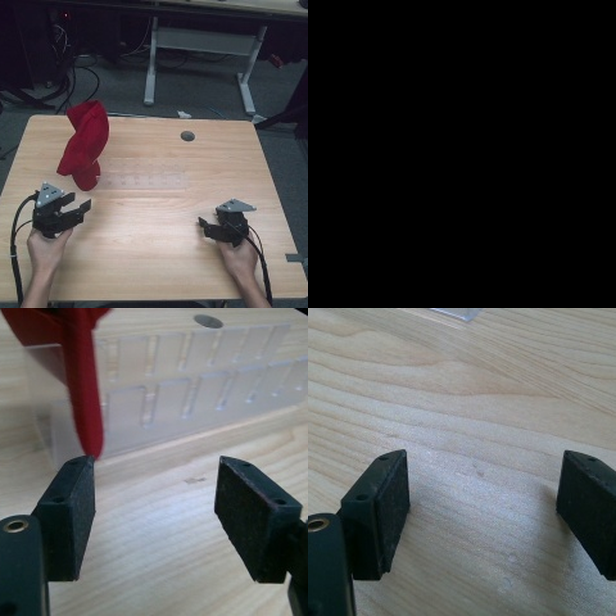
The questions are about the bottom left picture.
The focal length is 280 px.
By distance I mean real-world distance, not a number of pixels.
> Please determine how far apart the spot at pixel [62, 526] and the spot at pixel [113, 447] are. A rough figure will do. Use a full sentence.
A string stretched from the spot at pixel [62, 526] to the spot at pixel [113, 447] would measure 8 inches.
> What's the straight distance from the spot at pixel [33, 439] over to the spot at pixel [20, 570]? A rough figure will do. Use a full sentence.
Taking depth into account, the spot at pixel [33, 439] and the spot at pixel [20, 570] are 10 inches apart.
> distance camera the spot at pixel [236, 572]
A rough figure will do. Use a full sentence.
Relative to the camera, the spot at pixel [236, 572] sits at a depth of 9 inches.
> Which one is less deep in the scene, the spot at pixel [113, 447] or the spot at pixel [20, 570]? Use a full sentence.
In the depth comparison of the spot at pixel [113, 447] and the spot at pixel [20, 570], the closer one is the spot at pixel [20, 570].
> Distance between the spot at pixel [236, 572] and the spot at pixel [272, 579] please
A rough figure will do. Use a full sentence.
The vector from the spot at pixel [236, 572] to the spot at pixel [272, 579] has a length of 6 inches.
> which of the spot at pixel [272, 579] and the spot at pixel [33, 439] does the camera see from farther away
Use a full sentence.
Depth comparison of the spot at pixel [272, 579] and the spot at pixel [33, 439]: the farther is the spot at pixel [33, 439].
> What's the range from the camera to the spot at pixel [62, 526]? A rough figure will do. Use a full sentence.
The depth of the spot at pixel [62, 526] is 3 inches.
